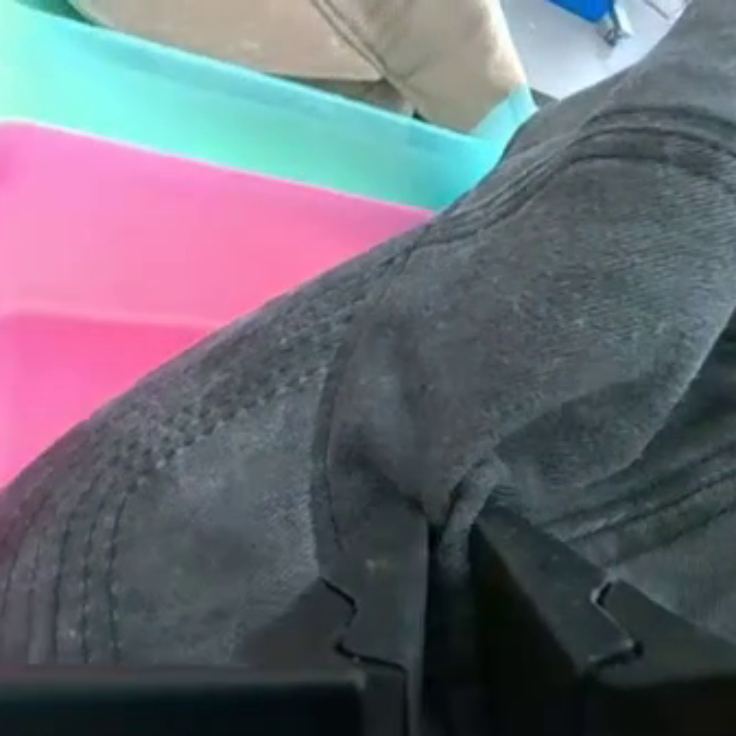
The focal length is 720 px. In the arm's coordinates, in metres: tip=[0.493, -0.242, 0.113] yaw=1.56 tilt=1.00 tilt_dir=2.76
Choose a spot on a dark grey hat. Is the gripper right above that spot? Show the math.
Dark grey hat: at (544, 328)
Going straight down, the gripper lands at: (444, 521)
Gap right in the image ≈ 0.002 m
Gap up in the image ≈ 0.021 m
Image right, in the arm's axes = (cos(yaw), sin(yaw)) = (cos(1.56), sin(1.56)) = (0.011, 1.000)
Image up, in the arm's axes = (-sin(yaw), cos(yaw)) = (-1.000, 0.011)
Move = gap right × image right + gap up × image up = 0.002 × (0.011, 1.000) + 0.021 × (-1.000, 0.011) = (-0.021, 0.002) m
Target = tip + move = (0.493, -0.242) + (-0.021, 0.002) = (0.472, -0.240) m
Length of the move = √((-0.021)² + 0.002²) = 0.021 m
Lined up (within 0.02 m)? 0.021 ≥ 0.02, so no
